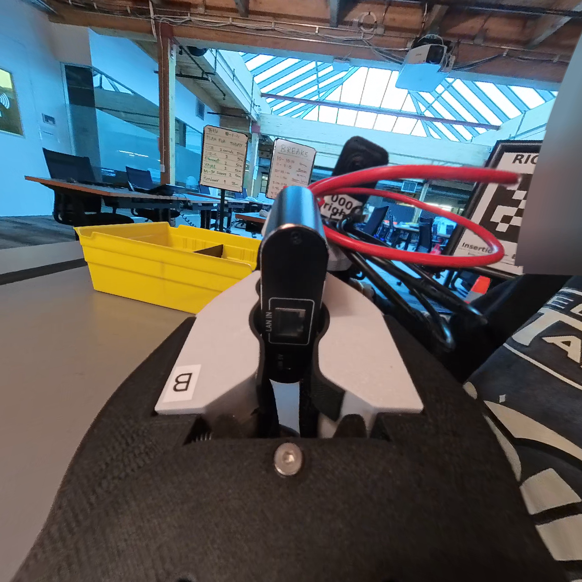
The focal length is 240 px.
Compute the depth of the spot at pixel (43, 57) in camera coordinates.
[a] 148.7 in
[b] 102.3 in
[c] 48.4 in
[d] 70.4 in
[a] 148.7 in
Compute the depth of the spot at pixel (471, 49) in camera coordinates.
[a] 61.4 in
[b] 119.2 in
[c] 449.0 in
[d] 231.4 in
[b] 119.2 in
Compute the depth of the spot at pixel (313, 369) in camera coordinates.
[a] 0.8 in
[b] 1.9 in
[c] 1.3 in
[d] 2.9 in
[d] 2.9 in
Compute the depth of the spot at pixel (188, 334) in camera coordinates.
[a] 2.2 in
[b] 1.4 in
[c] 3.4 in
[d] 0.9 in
[c] 3.4 in
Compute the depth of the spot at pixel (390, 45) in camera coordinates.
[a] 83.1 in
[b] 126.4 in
[b] 126.4 in
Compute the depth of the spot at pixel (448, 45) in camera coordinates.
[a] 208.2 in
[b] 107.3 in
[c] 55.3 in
[b] 107.3 in
